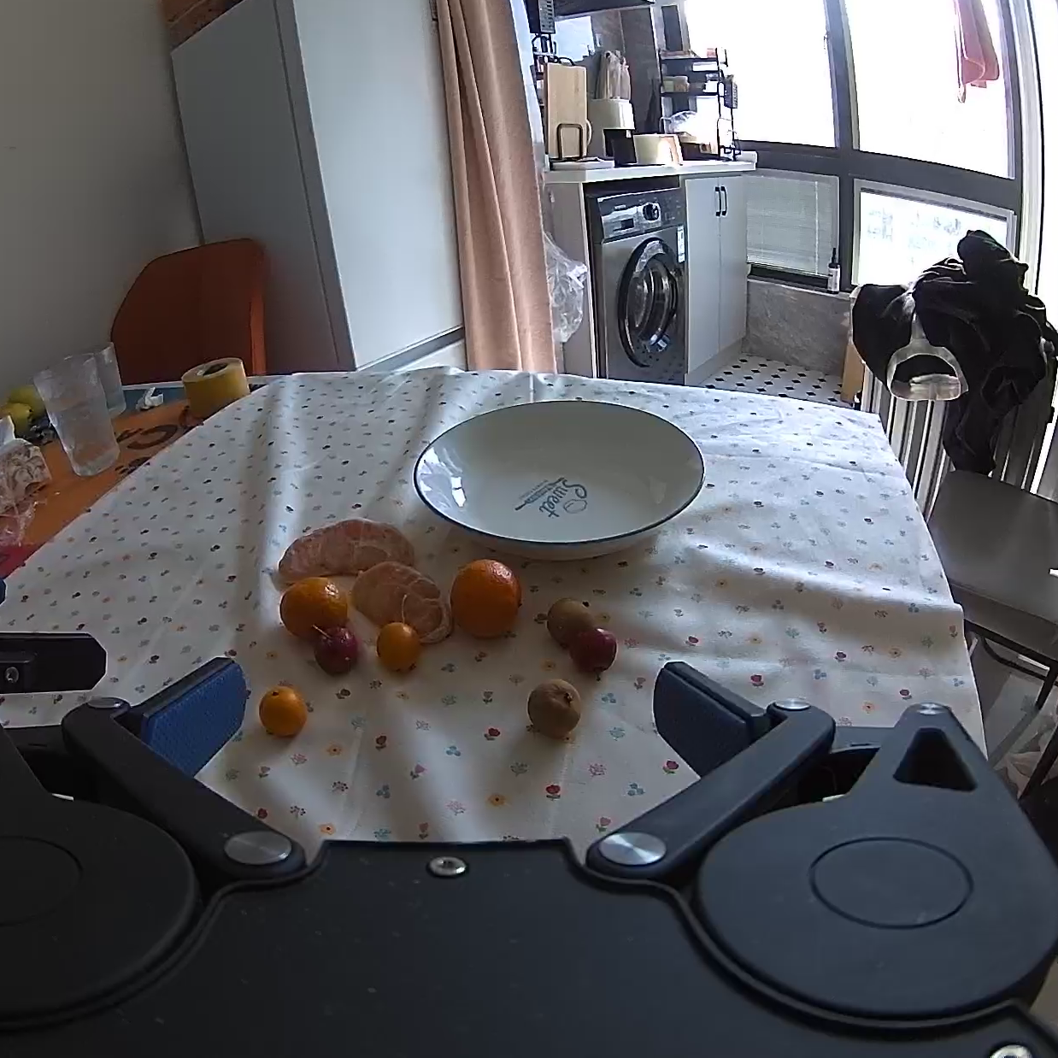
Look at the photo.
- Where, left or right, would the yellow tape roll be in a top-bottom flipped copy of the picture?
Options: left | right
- left
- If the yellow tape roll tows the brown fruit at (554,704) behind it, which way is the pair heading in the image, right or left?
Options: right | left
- left
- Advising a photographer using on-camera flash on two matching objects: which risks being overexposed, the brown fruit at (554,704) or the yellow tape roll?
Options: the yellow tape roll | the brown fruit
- the brown fruit
